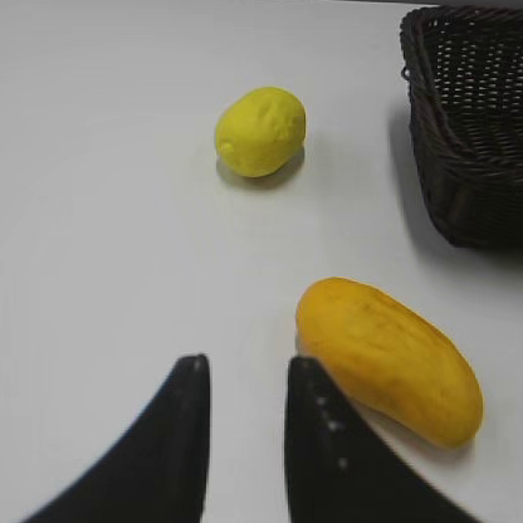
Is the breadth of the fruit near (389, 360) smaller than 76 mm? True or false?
True
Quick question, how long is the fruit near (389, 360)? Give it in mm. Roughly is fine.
117
